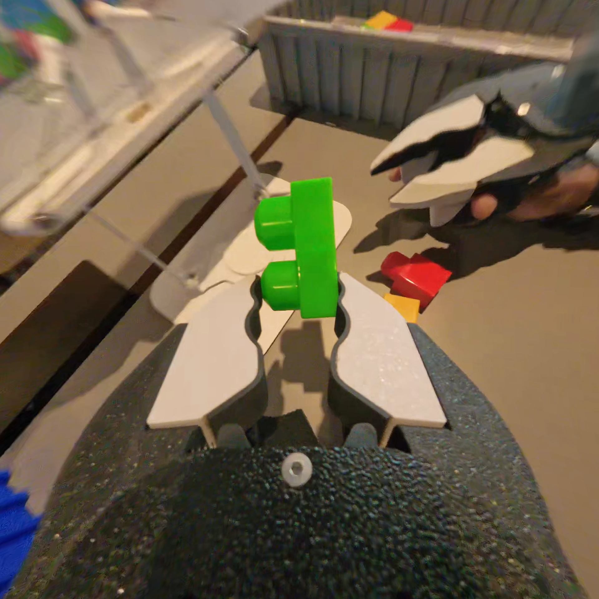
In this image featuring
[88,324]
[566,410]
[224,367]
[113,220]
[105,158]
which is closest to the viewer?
[224,367]

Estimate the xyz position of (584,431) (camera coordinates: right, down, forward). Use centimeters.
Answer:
(22.7, 10.5, 20.0)

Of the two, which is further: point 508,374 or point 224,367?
point 508,374

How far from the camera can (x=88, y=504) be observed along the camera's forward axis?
1.86 inches

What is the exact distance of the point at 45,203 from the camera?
14.4 cm

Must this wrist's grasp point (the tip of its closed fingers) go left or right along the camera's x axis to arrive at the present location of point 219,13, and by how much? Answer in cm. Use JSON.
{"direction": "left", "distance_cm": 5.5}

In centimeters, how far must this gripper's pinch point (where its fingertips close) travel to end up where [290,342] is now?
13.0

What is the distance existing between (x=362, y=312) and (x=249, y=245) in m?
0.227

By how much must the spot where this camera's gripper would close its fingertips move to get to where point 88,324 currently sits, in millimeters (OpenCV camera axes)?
(-252, 41, 157)

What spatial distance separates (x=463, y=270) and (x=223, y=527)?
11.63 inches

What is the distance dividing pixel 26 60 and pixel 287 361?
0.257m

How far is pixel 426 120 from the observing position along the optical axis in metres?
0.196

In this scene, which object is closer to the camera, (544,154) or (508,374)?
(544,154)

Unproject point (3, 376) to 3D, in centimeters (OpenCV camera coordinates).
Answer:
(-34.1, 8.9, 29.0)

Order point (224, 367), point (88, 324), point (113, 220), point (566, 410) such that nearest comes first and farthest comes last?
1. point (224, 367)
2. point (566, 410)
3. point (88, 324)
4. point (113, 220)

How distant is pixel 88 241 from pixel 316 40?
1.299ft

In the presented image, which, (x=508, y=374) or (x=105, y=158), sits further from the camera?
(x=508, y=374)

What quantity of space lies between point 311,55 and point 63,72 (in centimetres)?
30.4

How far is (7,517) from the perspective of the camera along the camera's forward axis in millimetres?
216

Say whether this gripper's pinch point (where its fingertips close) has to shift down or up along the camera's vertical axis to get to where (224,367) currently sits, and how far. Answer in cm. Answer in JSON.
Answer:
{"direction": "down", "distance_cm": 3.2}

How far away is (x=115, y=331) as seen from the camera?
0.292 meters

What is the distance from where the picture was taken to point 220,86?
0.445 metres

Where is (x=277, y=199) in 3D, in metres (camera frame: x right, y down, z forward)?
(-0.010, -0.049, 0.122)

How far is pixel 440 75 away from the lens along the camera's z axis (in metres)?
0.277

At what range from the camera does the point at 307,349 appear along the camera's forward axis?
0.834ft

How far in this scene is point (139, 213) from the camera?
357 mm

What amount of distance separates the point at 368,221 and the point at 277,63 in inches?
10.69
